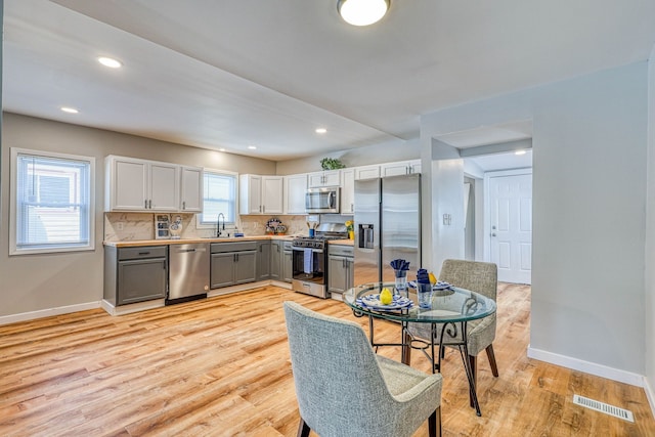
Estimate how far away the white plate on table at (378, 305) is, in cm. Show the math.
Opposite edges: (356, 301), (413, 303)
True size ≈ 35.6 cm
Size in the image = √((413 − 356)² + (303 − 301)²) = 57 px
Focal length ≈ 320 px
Depth = focal length × true size ÷ size in the image = 320 × 35.6 ÷ 57 = 199.9 cm
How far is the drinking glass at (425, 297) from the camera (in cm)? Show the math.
Opposite edges: (424, 283), (425, 309)
True size ≈ 16.3 cm
Size in the image = √((425 − 424)² + (309 − 283)²) = 26 px
Depth = focal length × true size ÷ size in the image = 320 × 16.3 ÷ 26 = 200.6 cm
